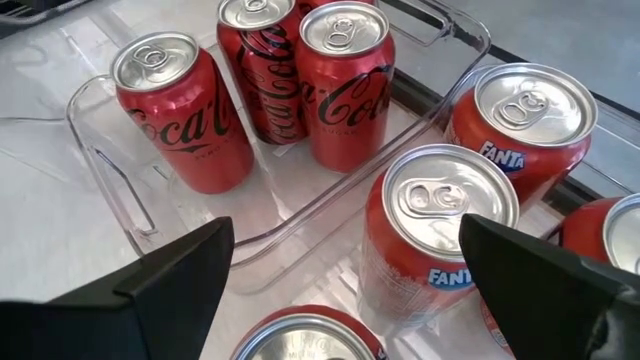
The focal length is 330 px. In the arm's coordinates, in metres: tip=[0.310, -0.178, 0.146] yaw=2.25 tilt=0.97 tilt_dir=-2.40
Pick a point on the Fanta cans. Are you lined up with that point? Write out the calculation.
Fanta cans: at (434, 240)
Going straight down, the gripper lands at: (353, 322)
Offset right in the image ≈ 0.034 m
Offset up in the image ≈ 0.007 m
Image right, in the arm's axes = (cos(yaw), sin(yaw)) = (cos(2.25), sin(2.25)) = (-0.628, 0.778)
Image up, in the arm's axes = (-sin(yaw), cos(yaw)) = (-0.778, -0.628)
Move = offset right · image right + offset up · image up = 0.034 · (-0.628, 0.778) + 0.007 · (-0.778, -0.628) = (-0.027, 0.022) m
New position = tip + move = (0.310, -0.178) + (-0.027, 0.022) = (0.283, -0.156) m
Distance to move = √((-0.027)² + 0.022²) = 0.035 m
Lined up (within 0.02 m)? 0.035 ≥ 0.02, so no
